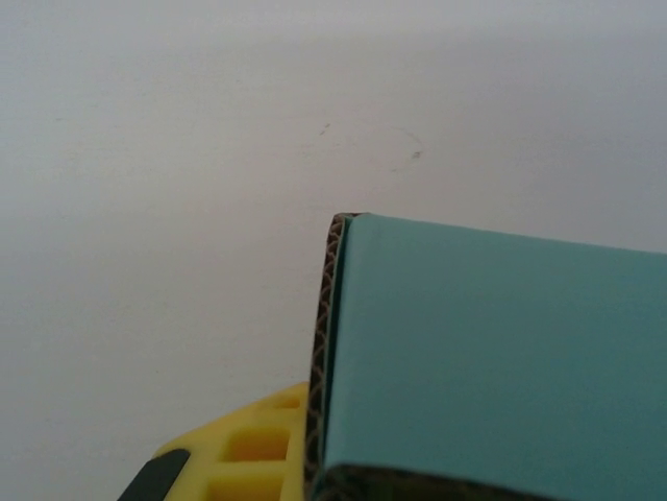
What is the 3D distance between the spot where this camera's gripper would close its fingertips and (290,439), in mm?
26

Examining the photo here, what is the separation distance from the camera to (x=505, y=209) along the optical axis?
0.149 m

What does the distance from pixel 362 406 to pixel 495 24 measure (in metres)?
0.186

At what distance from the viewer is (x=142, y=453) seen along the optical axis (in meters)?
0.125

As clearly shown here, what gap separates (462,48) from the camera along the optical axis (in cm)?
17.7

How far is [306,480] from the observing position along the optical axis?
55mm

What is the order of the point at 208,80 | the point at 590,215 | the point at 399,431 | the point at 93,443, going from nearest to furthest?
the point at 399,431 < the point at 93,443 < the point at 590,215 < the point at 208,80

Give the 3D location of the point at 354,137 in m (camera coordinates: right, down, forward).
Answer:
(0.010, -0.045, 0.163)

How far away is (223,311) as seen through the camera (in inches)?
5.49

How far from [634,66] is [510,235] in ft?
0.335

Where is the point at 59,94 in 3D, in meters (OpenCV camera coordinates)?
(-0.118, -0.068, 0.177)

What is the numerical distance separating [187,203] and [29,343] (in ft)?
0.234

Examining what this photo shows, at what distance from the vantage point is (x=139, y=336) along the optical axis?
137 mm

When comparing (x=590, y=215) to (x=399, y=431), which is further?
(x=590, y=215)

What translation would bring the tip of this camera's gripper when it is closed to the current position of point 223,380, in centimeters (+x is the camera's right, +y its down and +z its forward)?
(-3.6, 0.7, 3.9)

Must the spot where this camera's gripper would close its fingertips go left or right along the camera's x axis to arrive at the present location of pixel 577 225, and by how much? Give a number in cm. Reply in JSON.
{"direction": "right", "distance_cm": 8.7}

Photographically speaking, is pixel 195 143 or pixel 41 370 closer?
pixel 41 370

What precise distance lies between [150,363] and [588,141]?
18.1 cm

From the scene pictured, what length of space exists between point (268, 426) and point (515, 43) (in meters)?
0.186

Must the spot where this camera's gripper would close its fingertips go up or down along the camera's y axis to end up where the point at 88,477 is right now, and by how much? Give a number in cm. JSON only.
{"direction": "down", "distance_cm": 3.4}

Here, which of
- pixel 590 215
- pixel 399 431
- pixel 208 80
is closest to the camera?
pixel 399 431

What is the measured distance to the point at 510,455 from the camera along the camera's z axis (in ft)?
0.195

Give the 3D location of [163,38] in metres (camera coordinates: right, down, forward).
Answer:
(-0.077, -0.098, 0.187)

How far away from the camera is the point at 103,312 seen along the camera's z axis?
0.141m

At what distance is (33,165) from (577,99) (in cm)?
22.3

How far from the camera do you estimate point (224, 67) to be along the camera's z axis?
0.179 m
